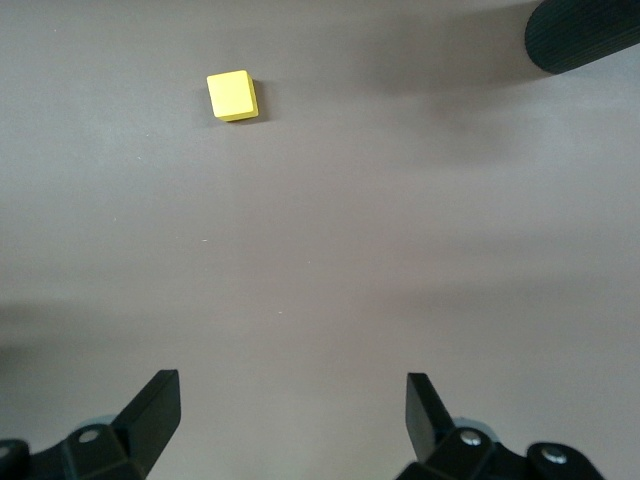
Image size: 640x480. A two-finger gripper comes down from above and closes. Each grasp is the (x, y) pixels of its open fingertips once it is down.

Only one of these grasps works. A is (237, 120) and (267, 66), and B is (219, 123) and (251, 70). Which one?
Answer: B

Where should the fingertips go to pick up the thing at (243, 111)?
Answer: [[209, 102], [263, 94]]

